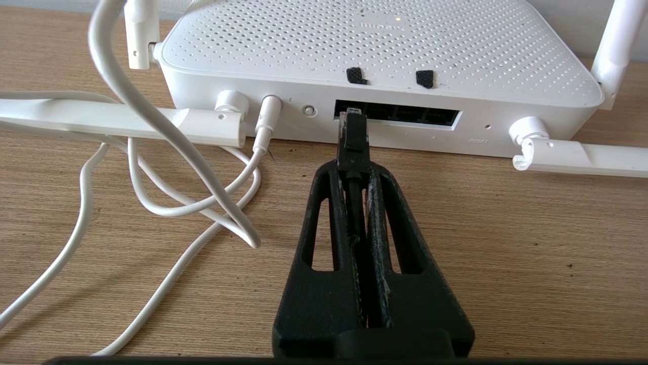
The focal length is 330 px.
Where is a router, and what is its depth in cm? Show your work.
Position in the image: (379, 45)
Endpoints: (164, 78), (593, 78)
Span in pixels = 593 − 164 = 429 px
Physical span ≈ 20.3 cm
Distance from the camera = focal length × physical span ÷ span in pixels = 330 × 20.3 ÷ 429 = 15.6 cm
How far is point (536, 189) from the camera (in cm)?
16.1
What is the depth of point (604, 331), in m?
0.122
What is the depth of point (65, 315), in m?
0.113
